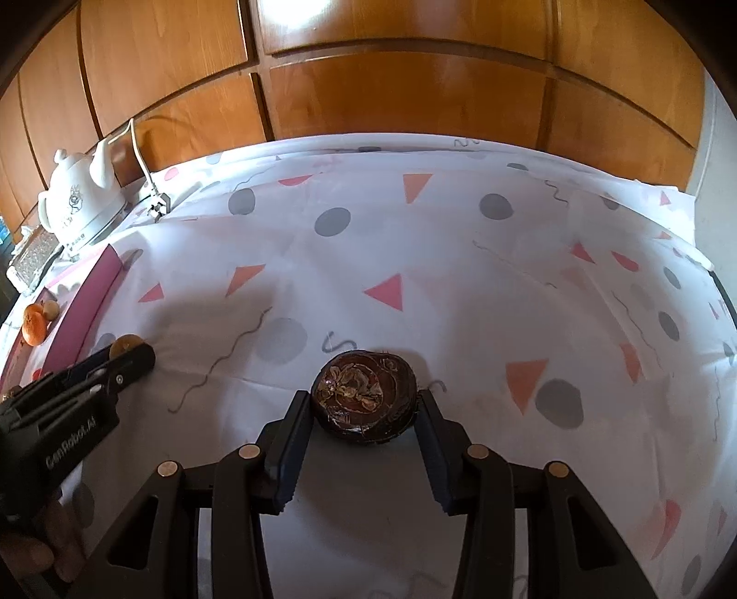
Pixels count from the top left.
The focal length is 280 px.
<question>Camera distance of the point at 482,385? [cm] Roughly is fine. Number only.</question>
<answer>13</answer>
<question>Camera distance of the point at 486,315? [cm] Roughly is fine. Number only.</question>
<answer>15</answer>
<question>Camera distance of the point at 289,136? [cm] Roughly is fine. Number only.</question>
<answer>33</answer>
<question>Camera distance of the dark round fruit near 364,397? [cm] Roughly is fine. Number only.</question>
<answer>11</answer>
<question>Camera distance of the point at 281,254? [cm] Roughly is fine. Number only.</question>
<answer>20</answer>
<question>Camera distance of the point at 213,179? [cm] Roughly is fine. Number only.</question>
<answer>33</answer>
<question>I want to know how far the point at 447,238 is from the camera. [cm] Roughly is fine. Number only.</question>
<answer>19</answer>
